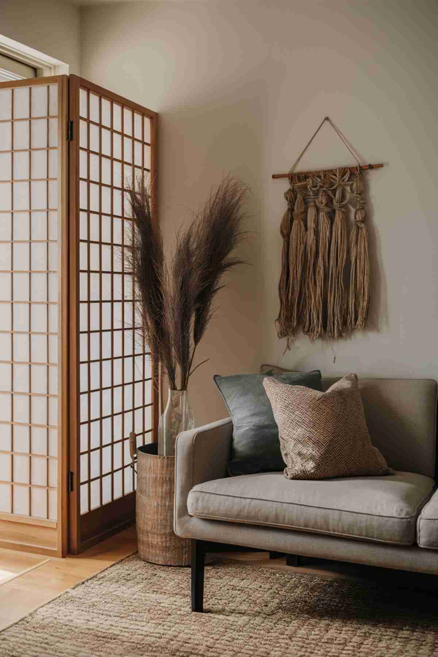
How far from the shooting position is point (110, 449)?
346 cm

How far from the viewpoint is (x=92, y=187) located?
10.8 feet

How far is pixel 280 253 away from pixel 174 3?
1.49 m

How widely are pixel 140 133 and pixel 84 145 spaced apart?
0.52 m

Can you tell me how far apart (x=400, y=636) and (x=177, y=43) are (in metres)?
3.04

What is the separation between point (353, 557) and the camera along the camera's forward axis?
2279 mm

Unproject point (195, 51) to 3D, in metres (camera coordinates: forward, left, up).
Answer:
(3.64, 0.12, 1.48)

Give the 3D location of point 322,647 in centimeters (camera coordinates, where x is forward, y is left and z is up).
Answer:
(223, -34, -105)

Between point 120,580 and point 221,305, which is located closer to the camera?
point 120,580

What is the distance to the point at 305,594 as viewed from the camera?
267cm

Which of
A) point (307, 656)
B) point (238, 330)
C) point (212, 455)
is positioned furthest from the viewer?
point (238, 330)

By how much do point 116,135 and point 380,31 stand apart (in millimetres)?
1387

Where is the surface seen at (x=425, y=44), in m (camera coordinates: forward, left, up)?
(3.13, -0.95, 1.31)

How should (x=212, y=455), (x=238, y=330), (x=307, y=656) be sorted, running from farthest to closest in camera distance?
1. (x=238, y=330)
2. (x=212, y=455)
3. (x=307, y=656)

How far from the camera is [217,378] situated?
3141mm

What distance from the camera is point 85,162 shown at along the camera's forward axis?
324 cm

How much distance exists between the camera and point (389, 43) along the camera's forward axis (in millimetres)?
3205

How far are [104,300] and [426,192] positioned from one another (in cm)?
162

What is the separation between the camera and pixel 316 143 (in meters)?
3.35

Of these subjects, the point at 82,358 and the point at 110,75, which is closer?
the point at 82,358

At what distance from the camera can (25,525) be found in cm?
333

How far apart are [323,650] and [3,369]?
203 cm

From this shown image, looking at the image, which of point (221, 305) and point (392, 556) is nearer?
point (392, 556)
